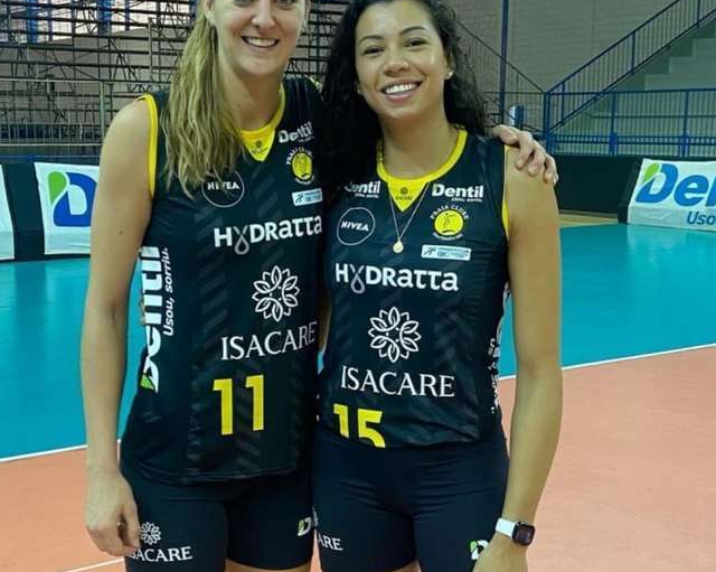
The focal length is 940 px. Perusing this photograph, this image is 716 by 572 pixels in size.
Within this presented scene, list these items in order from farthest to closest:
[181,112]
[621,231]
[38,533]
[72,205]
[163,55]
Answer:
1. [163,55]
2. [621,231]
3. [72,205]
4. [38,533]
5. [181,112]

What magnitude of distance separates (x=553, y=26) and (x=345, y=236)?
886 inches

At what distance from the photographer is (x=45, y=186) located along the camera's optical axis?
37.4ft

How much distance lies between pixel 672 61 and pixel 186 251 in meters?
21.0

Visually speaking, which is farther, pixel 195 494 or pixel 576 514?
pixel 576 514

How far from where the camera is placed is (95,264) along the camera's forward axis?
1971 mm

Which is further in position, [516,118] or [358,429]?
[516,118]

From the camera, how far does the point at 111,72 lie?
2125 centimetres

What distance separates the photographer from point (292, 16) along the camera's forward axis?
1984 mm

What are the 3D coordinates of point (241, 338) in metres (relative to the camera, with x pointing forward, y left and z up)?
(1.99, 0.25, -0.11)

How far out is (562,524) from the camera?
4035 millimetres

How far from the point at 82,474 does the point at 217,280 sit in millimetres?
2909

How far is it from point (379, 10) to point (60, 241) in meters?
10.2

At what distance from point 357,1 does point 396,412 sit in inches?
35.8

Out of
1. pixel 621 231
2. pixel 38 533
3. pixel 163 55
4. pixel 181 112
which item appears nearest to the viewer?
pixel 181 112

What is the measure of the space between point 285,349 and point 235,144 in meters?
0.45

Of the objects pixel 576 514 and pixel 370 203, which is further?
pixel 576 514

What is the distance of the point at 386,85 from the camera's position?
2012 millimetres

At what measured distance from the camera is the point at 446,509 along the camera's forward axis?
77.9 inches

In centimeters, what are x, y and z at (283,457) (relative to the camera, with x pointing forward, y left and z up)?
(206, 16, -38)

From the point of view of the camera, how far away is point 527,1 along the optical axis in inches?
925

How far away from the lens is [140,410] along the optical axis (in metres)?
2.06

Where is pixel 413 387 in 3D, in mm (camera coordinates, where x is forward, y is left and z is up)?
(1991, -118, -216)
